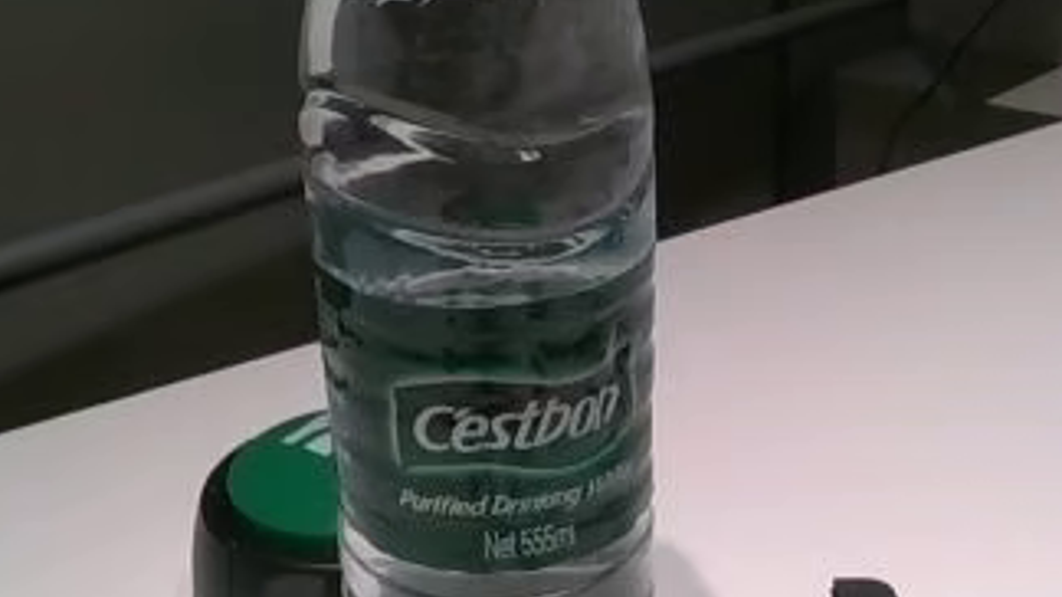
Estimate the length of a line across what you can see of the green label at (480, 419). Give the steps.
Actual span ≈ 5.6 cm
Opposite edges: (333, 424), (648, 414)
Apparent span = √((648 - 333)² + (424 - 414)²) = 315 px
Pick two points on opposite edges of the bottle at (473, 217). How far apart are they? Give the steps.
Actual span ≈ 5.7 cm
Opposite edges: (311, 222), (649, 212)
Apparent span = √((649 - 311)² + (222 - 212)²) = 338 px
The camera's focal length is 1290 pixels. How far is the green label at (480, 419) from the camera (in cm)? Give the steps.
Depth = focal length · actual span / apparent span = 1290 · 5.6 / 315 = 22.9 cm
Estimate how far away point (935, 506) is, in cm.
35.6
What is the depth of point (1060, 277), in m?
0.495
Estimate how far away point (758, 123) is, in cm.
121.2
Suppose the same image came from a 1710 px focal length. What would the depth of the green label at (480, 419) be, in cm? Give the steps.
Depth = focal length · actual span / apparent span = 1710 · 5.6 / 315 = 30.4 cm
